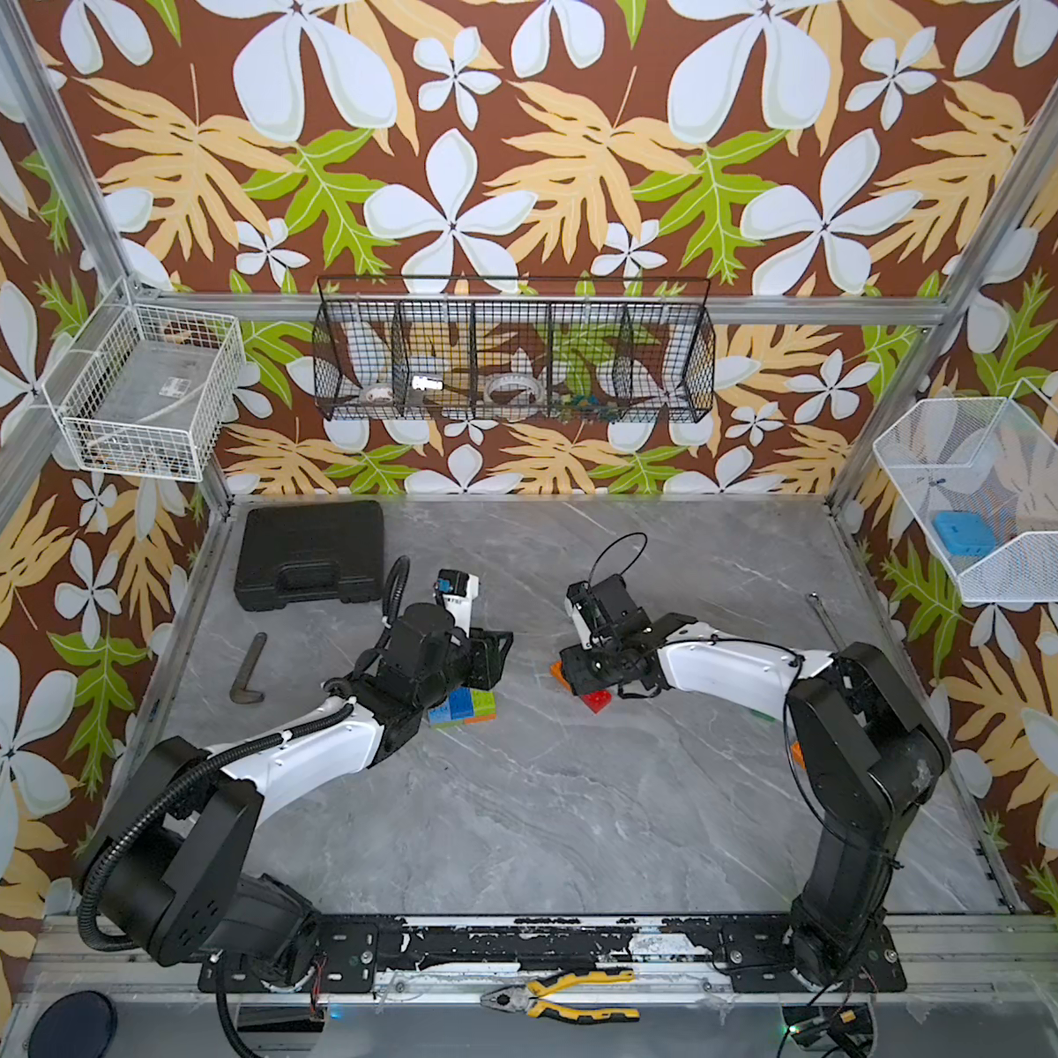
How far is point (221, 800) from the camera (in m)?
0.45
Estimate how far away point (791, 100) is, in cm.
76.4
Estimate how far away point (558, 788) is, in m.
0.89
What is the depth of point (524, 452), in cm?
118.5
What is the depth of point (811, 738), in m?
0.51
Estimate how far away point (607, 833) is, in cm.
85.0
